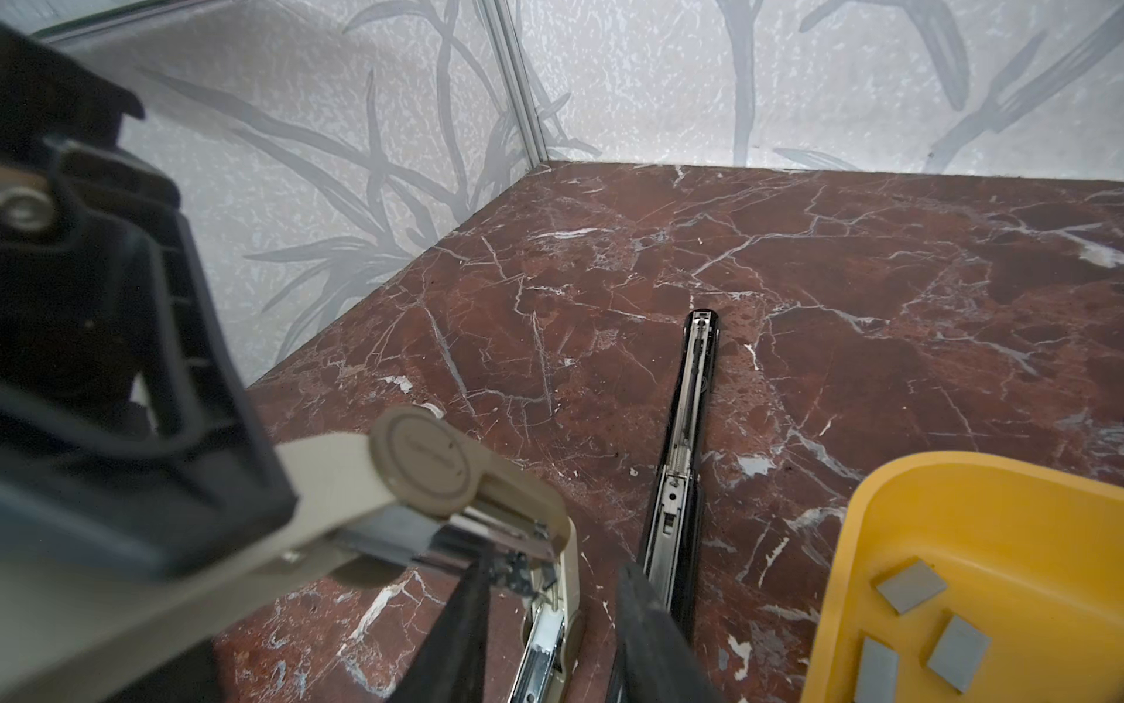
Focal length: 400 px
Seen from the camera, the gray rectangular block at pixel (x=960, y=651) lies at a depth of 17.2 centimeters.
